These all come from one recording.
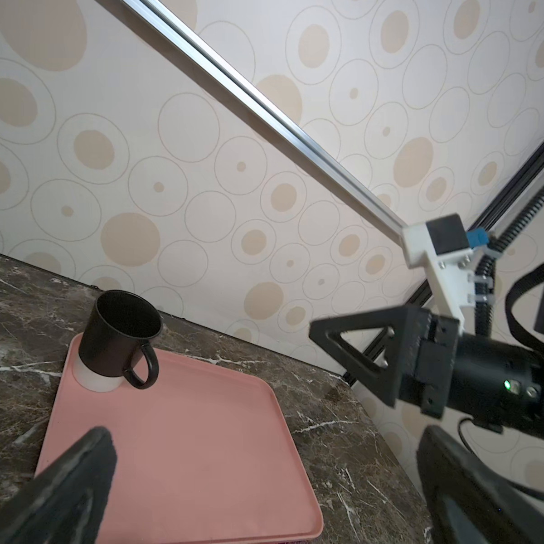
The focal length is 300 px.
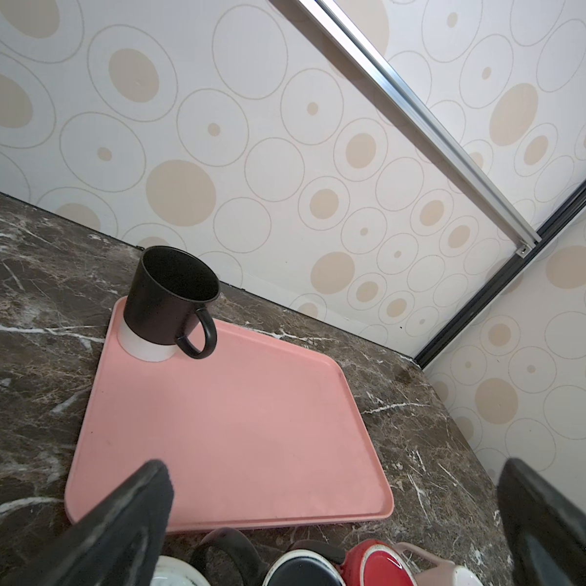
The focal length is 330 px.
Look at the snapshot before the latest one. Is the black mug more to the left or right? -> left
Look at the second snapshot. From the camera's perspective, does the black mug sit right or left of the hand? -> left
